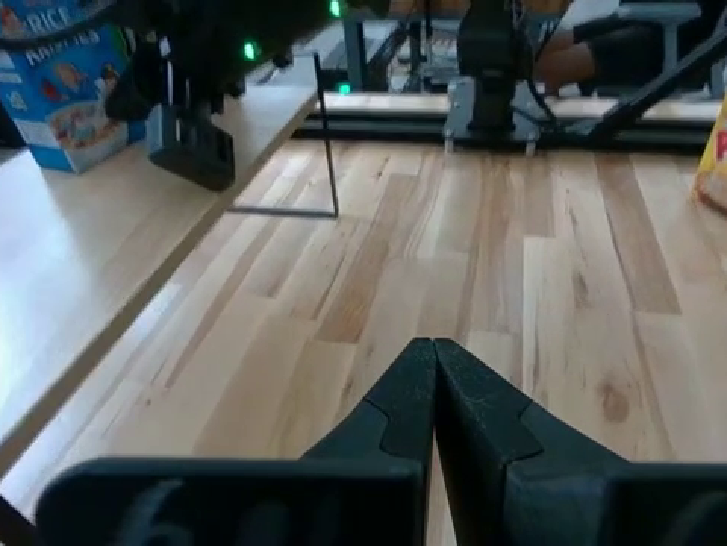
Of the spot at pixel (224, 149) and the spot at pixel (358, 65), is the latter farther from the camera? True or false? Answer: True.
Of the spot at pixel (53, 405) and the spot at pixel (589, 263), is the latter farther from the camera? True or false? Answer: True.
Can you tell how far the spot at pixel (327, 355) is from the camera? Answer: Roughly 40.2 cm.
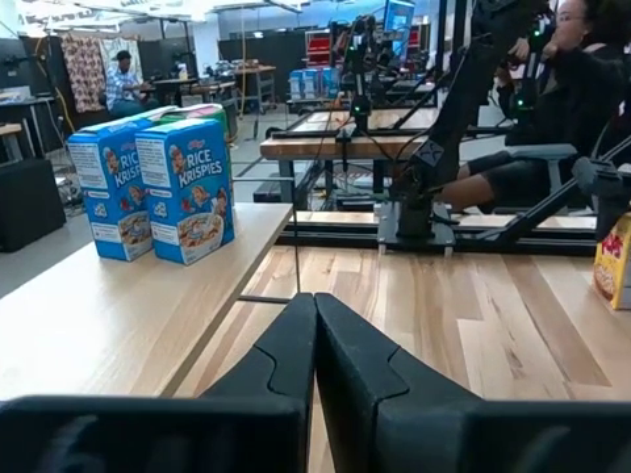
Of the spot at pixel (575, 287) and the spot at pixel (508, 91), is the latter farther from the camera? True or false? Answer: True.
Of the spot at pixel (463, 358) and the spot at pixel (241, 112), is the latter farther from the camera? True or false? Answer: True.
Can you tell how far the spot at pixel (350, 149) is from the camera? Answer: Roughly 172.5 cm.
